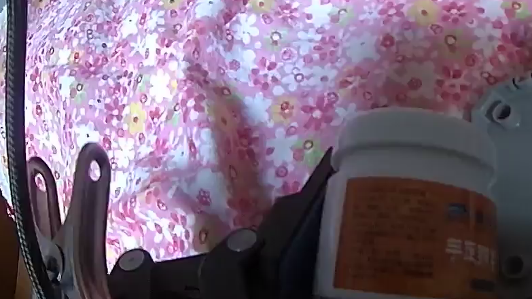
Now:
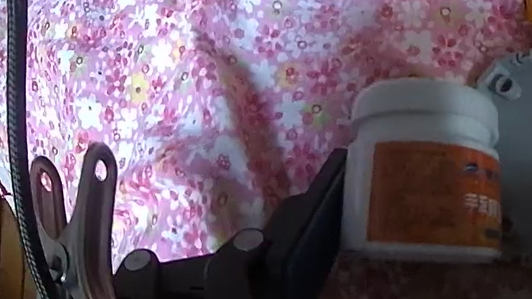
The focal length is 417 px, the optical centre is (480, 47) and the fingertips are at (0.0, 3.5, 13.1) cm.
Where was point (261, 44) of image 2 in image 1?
[257, 76]
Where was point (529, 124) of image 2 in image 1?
out of view
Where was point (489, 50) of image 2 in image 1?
[498, 81]
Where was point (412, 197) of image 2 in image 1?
[384, 241]
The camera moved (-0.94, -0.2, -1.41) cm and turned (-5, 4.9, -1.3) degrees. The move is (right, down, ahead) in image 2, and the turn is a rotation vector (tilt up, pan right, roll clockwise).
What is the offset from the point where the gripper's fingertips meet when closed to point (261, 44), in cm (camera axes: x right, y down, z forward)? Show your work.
Same point in image 1: (257, 76)
Lens distortion: large, but it has little effect on this depth
Without the rotation = (257, 76) rotated by (5, -4.9, 1.3) degrees = (209, 34)
Disparity in x = 209 − 261 = -52 px
Pixels from centre = 209 − 480 = -271 px
Depth = (focal length × move right − pixels from centre × move ahead) / disparity = (417 × (-0.94) − (-271) × (-1.41)) / (-52) = (-391.98 − 382.11) / (-52) = -774.09 / (-52) = 14.9 cm
Right of the camera ≈ -8.6 cm
Down from the camera ≈ -0.1 cm
From the fingertips = (right, down, depth) − fingertips = (-8.6, -0.1, 14.9) − (0.0, 3.5, 13.1) = (-8.6, -3.6, 1.8) cm
Between the fingers? no
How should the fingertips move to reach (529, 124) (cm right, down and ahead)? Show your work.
Same point in image 1: out of view, so can't triangulate
Estimated depth ≈ 12.2 cm
Right of the camera = (x − centre x) × depth / focal length = (529 − 480) × 12.2 / 417 = 1.4 cm
Down from the camera = (y − centre y) × depth / focal length = (124 − 47) × 12.2 / 417 = 2.3 cm
From the fingertips = (right, down, depth) − fingertips = (1.4, 2.3, 12.2) − (0.0, 3.5, 13.1) = (1.4, -1.2, -0.9) cm
Between the fingers? maybe
